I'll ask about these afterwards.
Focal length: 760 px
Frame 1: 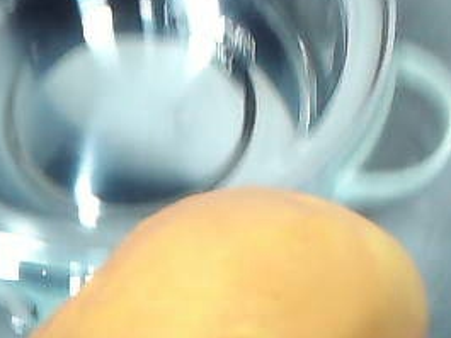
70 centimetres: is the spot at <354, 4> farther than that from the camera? no
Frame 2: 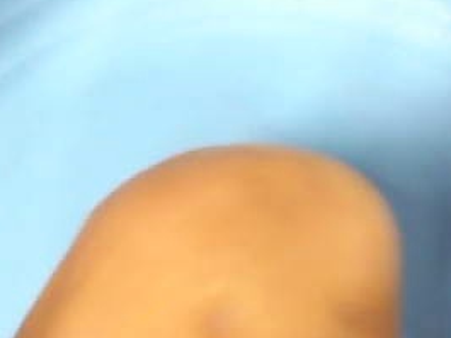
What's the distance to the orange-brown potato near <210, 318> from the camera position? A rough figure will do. 10 centimetres
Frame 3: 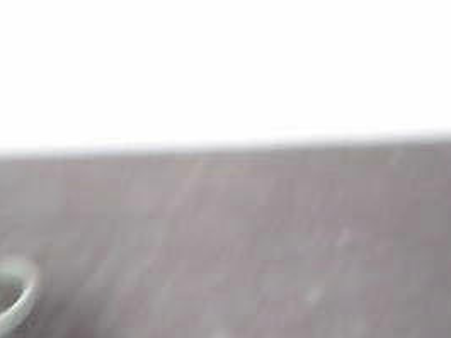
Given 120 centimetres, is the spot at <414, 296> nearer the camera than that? yes
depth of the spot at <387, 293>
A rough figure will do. 57 centimetres
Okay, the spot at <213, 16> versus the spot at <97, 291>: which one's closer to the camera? the spot at <97, 291>
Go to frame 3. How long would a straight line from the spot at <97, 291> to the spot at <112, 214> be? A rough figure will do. 13 centimetres
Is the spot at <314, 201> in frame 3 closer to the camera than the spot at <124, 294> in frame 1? no
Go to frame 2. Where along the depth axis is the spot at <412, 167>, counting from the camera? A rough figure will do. 16 centimetres
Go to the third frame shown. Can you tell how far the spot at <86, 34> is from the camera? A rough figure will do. 82 centimetres
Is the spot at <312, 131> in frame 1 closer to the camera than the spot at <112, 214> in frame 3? yes
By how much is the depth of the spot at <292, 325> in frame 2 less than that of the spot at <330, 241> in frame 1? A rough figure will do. 2 centimetres
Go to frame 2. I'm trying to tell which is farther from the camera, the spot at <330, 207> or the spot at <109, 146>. the spot at <109, 146>
